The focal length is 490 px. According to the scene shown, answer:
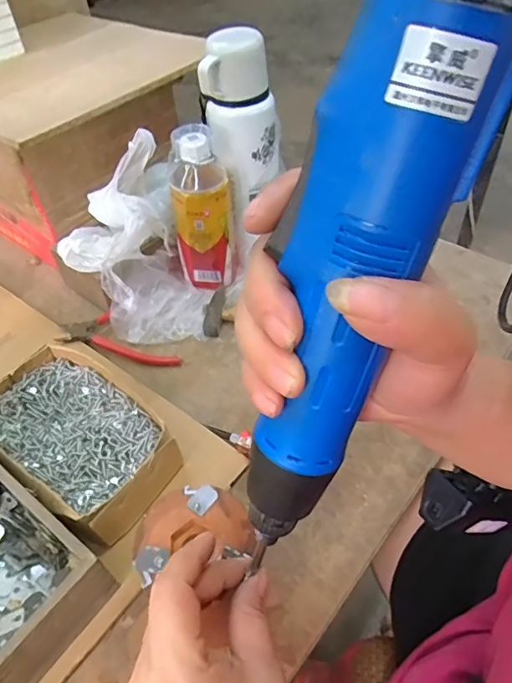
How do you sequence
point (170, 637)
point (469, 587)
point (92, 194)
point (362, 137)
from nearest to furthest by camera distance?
1. point (362, 137)
2. point (170, 637)
3. point (469, 587)
4. point (92, 194)

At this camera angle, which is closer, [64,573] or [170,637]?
[170,637]

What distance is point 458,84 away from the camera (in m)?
0.122

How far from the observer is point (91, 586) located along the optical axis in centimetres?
33.7

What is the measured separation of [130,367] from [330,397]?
15.57 inches

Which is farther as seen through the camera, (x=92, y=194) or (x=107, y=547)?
(x=92, y=194)

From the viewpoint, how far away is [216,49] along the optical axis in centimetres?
47.8

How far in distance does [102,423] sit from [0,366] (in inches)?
6.99

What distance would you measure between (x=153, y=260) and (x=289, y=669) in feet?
1.384

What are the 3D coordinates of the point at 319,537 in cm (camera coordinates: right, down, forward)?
(5.3, 16.4, 41.1)

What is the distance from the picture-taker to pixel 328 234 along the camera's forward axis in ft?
0.494

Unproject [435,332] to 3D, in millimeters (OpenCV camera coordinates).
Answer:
(54, -3, 148)

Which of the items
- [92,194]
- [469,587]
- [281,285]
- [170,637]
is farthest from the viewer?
[92,194]

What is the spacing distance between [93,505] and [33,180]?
1.203 feet

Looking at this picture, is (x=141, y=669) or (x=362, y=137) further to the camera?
(x=141, y=669)

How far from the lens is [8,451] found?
0.427 metres

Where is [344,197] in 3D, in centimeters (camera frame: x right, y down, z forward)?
(2.6, -4.2, 14.4)

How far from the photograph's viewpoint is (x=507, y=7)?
0.113 meters

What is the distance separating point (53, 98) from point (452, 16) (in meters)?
0.525

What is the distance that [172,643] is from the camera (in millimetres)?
198

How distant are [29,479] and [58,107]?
36.9cm

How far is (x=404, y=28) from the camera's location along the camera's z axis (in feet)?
0.393

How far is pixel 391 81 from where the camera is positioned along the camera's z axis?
4.95 inches
